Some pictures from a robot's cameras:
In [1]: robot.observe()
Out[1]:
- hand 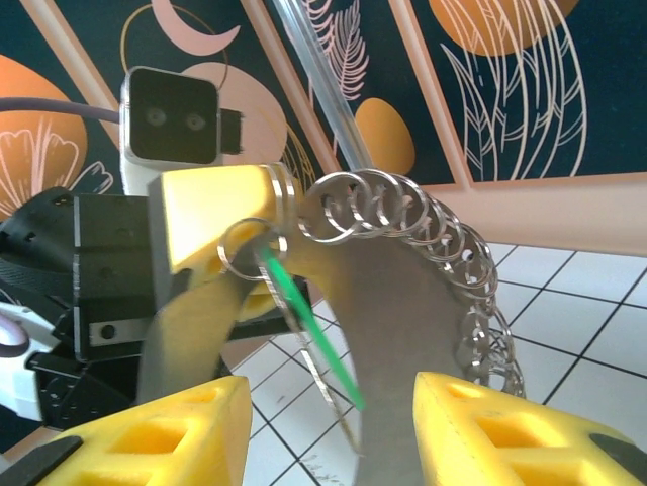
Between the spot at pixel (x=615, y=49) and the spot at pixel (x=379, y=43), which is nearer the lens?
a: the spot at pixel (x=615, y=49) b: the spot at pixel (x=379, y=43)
a
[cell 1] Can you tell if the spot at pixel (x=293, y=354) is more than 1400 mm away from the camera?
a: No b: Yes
a
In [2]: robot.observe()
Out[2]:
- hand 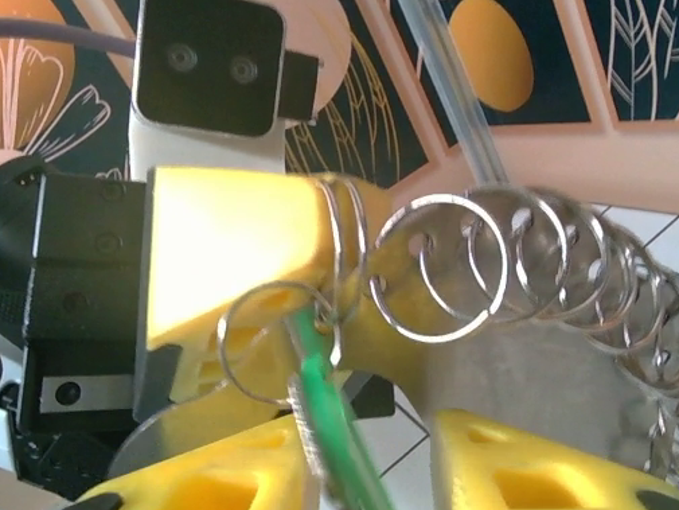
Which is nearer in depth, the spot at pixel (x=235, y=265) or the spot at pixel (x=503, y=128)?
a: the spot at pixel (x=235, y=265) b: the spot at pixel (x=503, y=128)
a
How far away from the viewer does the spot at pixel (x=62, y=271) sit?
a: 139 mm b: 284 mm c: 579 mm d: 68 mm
a
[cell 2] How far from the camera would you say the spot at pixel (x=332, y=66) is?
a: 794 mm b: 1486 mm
a
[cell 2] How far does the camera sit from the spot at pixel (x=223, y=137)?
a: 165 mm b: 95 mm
a
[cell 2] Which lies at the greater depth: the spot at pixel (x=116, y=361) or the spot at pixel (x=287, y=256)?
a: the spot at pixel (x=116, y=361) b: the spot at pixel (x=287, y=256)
a
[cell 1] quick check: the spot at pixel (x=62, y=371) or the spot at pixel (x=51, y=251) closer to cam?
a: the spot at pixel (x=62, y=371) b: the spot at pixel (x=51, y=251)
b
